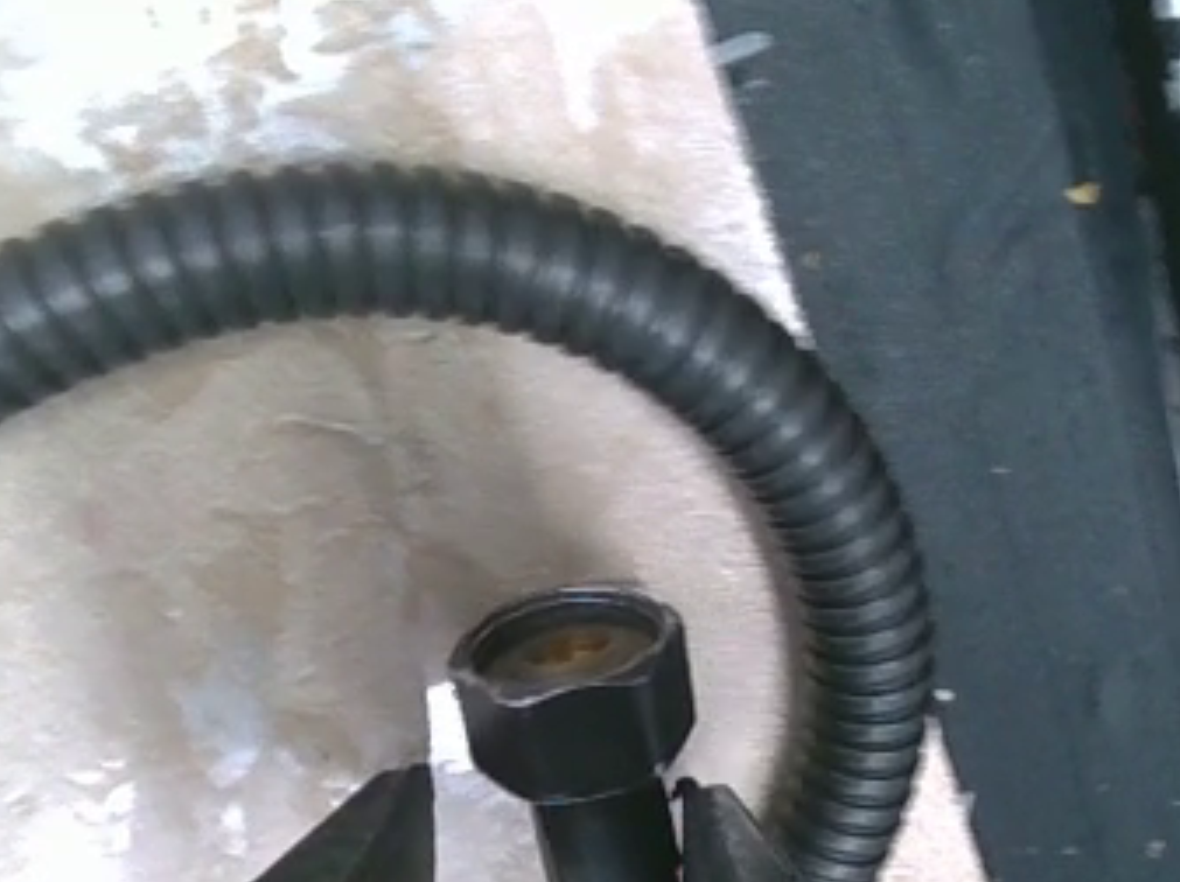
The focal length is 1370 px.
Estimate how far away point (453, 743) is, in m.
0.154
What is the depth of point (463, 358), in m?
0.135
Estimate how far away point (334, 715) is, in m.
0.150
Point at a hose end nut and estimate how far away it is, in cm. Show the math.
Location: (572, 680)
Edge pixels: (463, 723), (687, 667)
Size in pixels = sqrt((687 - 463)**2 + (723 - 667)**2) = 231 px
Physical size ~ 2.3 cm
Depth = focal length * physical size / size in pixels = 1370 * 2.3 / 231 = 13.6 cm
